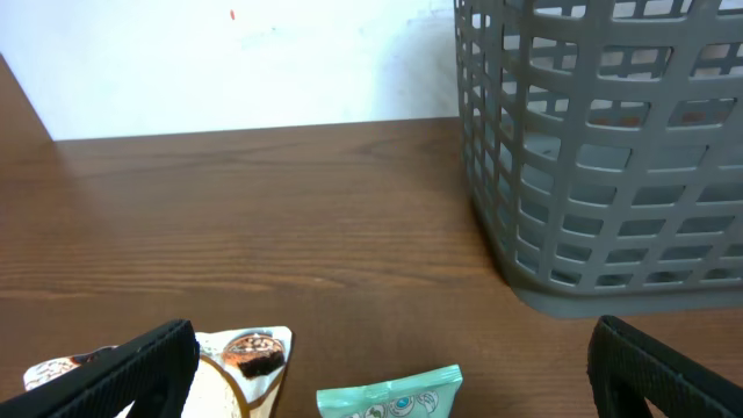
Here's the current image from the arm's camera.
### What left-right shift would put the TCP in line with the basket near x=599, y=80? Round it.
Right by 0.10 meters.

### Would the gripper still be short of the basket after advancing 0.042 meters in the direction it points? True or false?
True.

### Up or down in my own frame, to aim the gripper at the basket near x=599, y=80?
Up.

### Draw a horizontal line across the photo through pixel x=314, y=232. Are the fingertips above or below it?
Below.

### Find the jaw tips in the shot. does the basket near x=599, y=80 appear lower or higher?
Higher.

